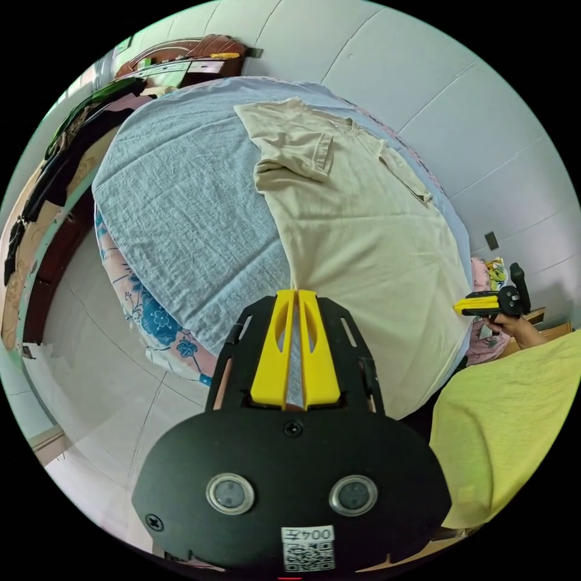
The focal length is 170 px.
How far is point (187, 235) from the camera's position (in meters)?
0.184

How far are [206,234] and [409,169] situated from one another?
0.764m

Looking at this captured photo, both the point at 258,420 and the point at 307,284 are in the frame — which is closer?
the point at 258,420

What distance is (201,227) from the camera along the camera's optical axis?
0.627ft

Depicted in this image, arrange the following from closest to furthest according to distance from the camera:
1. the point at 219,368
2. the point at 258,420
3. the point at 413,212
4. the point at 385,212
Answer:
the point at 258,420, the point at 219,368, the point at 385,212, the point at 413,212

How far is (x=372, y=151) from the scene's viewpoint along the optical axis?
406 millimetres

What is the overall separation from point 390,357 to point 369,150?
1.965 ft

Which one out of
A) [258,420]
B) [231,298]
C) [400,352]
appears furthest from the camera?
[400,352]

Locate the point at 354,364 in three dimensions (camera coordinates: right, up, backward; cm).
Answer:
(2.9, -3.1, -7.3)

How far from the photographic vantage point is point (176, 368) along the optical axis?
168 mm

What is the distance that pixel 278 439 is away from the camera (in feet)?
0.141

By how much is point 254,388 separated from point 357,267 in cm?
24.6

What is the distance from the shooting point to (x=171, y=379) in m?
0.853

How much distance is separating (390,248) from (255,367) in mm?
340

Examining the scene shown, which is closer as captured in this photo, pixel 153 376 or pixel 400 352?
pixel 400 352

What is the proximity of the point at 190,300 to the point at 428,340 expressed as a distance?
44.3 cm

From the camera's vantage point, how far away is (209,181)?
207 mm

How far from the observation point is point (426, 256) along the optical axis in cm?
36.0

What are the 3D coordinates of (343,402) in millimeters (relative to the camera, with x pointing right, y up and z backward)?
(21, -44, -61)

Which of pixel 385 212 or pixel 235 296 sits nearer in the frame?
pixel 235 296

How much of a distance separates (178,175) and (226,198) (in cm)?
10.2

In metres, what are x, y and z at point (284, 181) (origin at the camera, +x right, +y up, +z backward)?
(-0.014, 0.179, -0.233)

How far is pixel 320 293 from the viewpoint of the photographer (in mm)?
222
